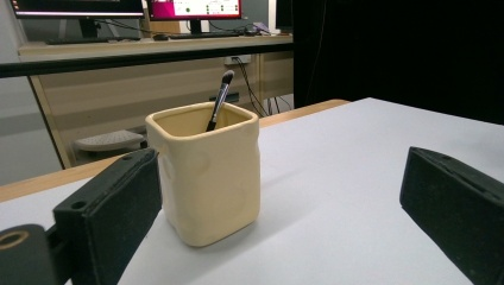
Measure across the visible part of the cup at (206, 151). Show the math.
Real span ≈ 13.1 cm
Edges: (197, 103), (224, 237)
Span in pixels = √((224 - 197)² + (237 - 103)²) = 137 px
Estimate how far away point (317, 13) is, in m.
1.42
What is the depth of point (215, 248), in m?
0.23
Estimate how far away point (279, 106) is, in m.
2.06
